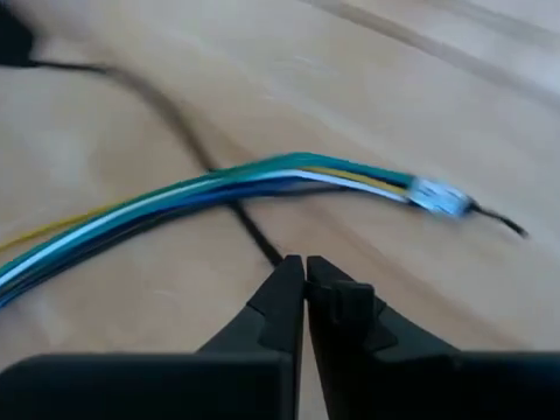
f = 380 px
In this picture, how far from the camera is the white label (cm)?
14.9 centimetres
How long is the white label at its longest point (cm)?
2.3 centimetres
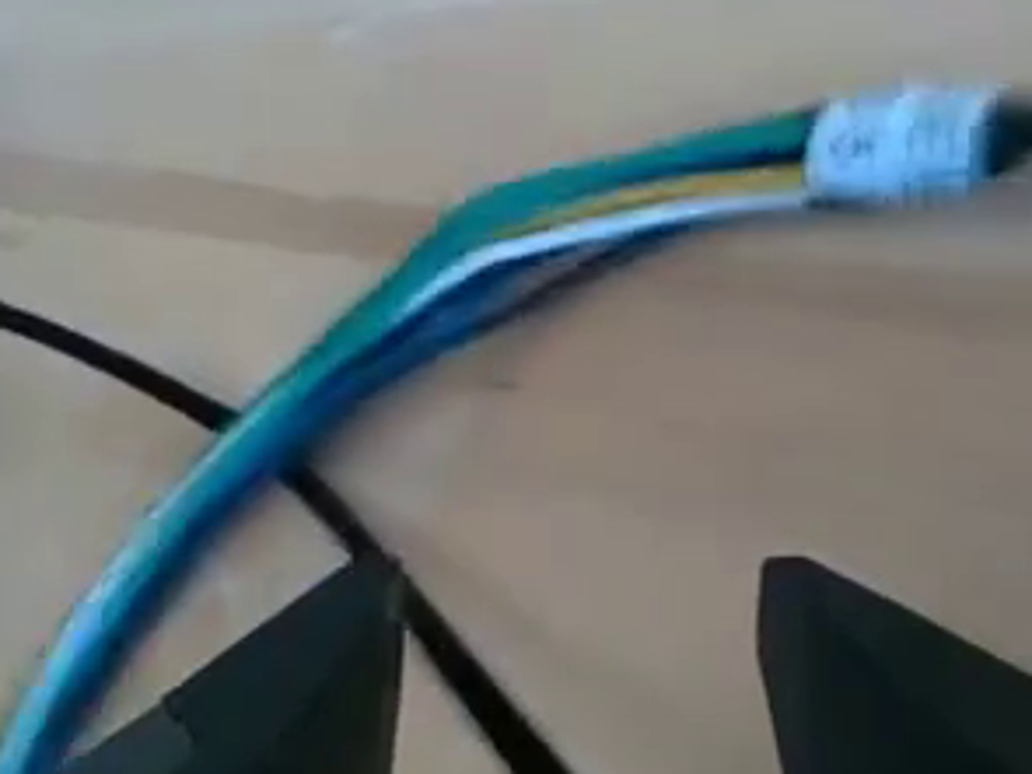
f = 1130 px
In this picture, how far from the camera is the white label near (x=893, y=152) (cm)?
12.7 centimetres
